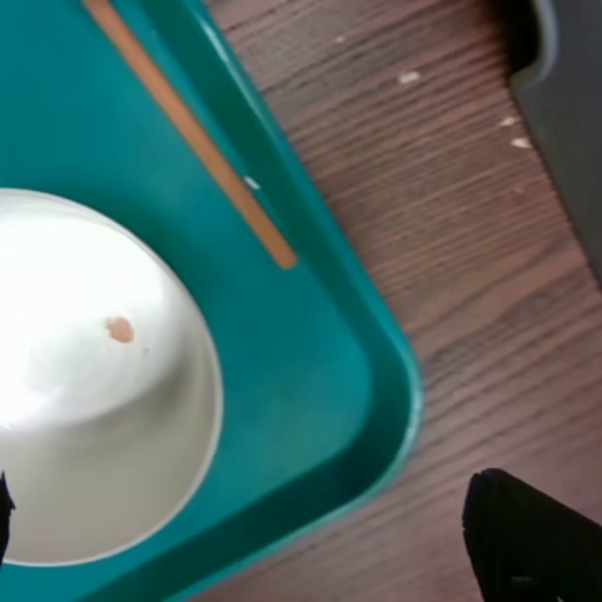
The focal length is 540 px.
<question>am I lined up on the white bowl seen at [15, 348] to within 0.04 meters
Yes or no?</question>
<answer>No</answer>
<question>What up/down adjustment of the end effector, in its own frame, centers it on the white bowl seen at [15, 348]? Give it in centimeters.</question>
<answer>The gripper's vertical error to the white bowl seen at [15, 348], expressed in its own frame, is 3.0 centimeters down.</answer>
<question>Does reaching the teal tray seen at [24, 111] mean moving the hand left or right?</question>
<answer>In this image, the teal tray seen at [24, 111] sits on the gripper's left.</answer>
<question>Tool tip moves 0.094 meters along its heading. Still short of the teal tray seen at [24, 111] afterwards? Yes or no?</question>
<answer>Yes</answer>
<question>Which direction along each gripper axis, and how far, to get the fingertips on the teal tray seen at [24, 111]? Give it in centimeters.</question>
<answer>In the end effector's own frame, reaching the teal tray seen at [24, 111] takes a move of 7.3 centimeters left, 5.3 centimeters up and 12.2 centimeters forward.</answer>
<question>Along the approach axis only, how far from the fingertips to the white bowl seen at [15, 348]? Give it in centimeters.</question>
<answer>The axial distance from the jaws to the white bowl seen at [15, 348] is 10.3 centimeters.</answer>
